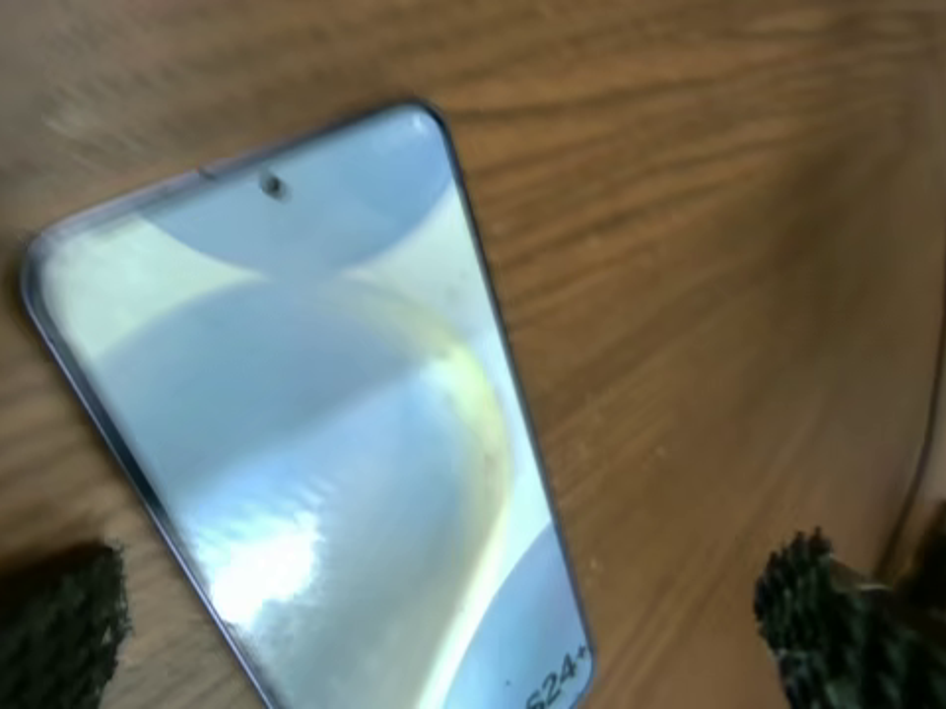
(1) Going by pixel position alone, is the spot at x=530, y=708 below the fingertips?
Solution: Yes.
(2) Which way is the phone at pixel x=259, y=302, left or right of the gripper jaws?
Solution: Left.
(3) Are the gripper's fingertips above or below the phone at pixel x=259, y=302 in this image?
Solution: Below.
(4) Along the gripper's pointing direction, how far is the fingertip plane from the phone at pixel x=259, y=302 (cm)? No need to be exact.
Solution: 2 centimeters.
